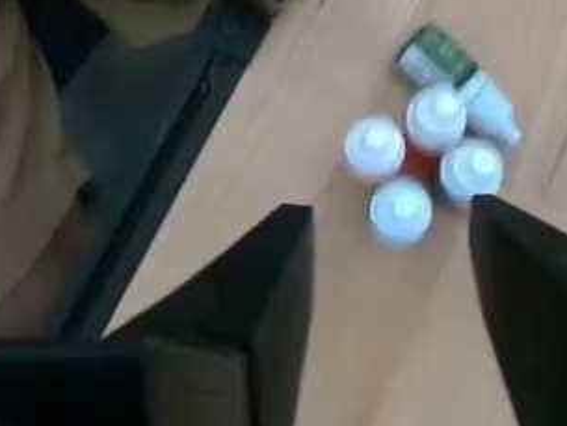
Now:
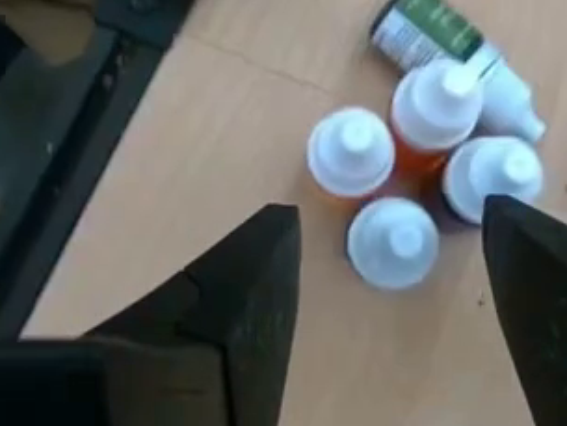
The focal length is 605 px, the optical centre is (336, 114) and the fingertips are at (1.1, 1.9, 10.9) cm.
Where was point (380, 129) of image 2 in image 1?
[394, 133]
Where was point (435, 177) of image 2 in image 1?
[435, 169]
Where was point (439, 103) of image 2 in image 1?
[435, 119]
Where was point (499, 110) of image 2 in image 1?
[487, 120]
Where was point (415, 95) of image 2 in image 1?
[418, 111]
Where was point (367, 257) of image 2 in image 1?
[383, 224]
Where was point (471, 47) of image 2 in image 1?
[467, 74]
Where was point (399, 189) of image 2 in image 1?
[410, 174]
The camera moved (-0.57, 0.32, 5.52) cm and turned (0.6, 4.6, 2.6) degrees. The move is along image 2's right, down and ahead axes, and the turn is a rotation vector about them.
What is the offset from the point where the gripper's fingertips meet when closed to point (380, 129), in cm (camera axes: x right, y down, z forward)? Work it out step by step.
In image 1: (394, 133)
Lens distortion: small
Without the rotation = (394, 133) rotated by (-0.6, -4.6, -2.6) degrees = (346, 138)
Disparity in x = 346 - 380 = -34 px
Pixels from centre = 346 - 336 = 10 px
Depth = (focal length * move right - pixels from centre * move ahead) / disparity = (605 * (-0.57) - 10 * 5.52) / (-34) = (-344.85 - 55.2) / (-34) = -400.05 / (-34) = 11.8 cm
Right of the camera = (x - centre x) * depth / focal length = (380 - 336) * 11.8 / 605 = 0.9 cm
Down from the camera = (y - centre y) * depth / focal length = (129 - 114) * 11.8 / 605 = 0.3 cm
From the fingertips = (right, down, depth) - fingertips = (0.9, 0.3, 11.8) - (1.1, 1.9, 10.9) = (-0.2, -1.6, 0.9) cm
Is that point where the fingertips would close? maybe
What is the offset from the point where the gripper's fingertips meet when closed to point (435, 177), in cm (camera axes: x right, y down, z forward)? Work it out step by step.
In image 1: (435, 169)
Lens distortion: small
Without the rotation = (435, 169) rotated by (-0.6, -4.6, -2.6) degrees = (388, 171)
Disparity in x = 388 - 435 = -47 px
Pixels from centre = 388 - 336 = 52 px
Depth = (focal length * move right - pixels from centre * move ahead) / disparity = (605 * (-0.57) - 52 * 5.52) / (-47) = (-344.85 - 287.04) / (-47) = -631.89 / (-47) = 13.4 cm
Right of the camera = (x - centre x) * depth / focal length = (435 - 336) * 13.4 / 605 = 2.2 cm
Down from the camera = (y - centre y) * depth / focal length = (177 - 114) * 13.4 / 605 = 1.4 cm
From the fingertips = (right, down, depth) - fingertips = (2.2, 1.4, 13.4) - (1.1, 1.9, 10.9) = (1.1, -0.5, 2.5) cm
Is that point where the fingertips would close? no
